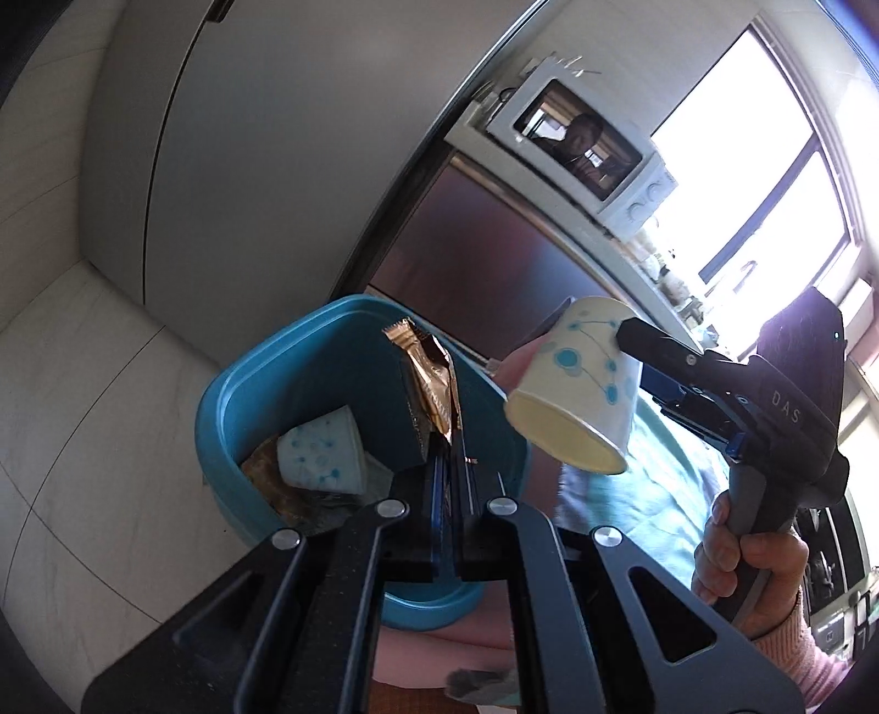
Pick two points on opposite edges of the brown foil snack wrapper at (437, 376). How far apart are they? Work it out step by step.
Physical size ~ 1.5 cm
Edge pixels: (414, 386), (453, 370)
Size in the image = sqrt((453 - 414)**2 + (386 - 370)**2) = 42 px
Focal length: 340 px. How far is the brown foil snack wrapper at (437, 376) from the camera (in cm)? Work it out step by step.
Depth = focal length * physical size / size in the image = 340 * 1.5 / 42 = 12.1 cm
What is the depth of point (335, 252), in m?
0.509
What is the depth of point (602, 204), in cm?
66.0
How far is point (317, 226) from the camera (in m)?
0.481
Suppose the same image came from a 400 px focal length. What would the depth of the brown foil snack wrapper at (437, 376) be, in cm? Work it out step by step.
Depth = focal length * physical size / size in the image = 400 * 1.5 / 42 = 14.3 cm
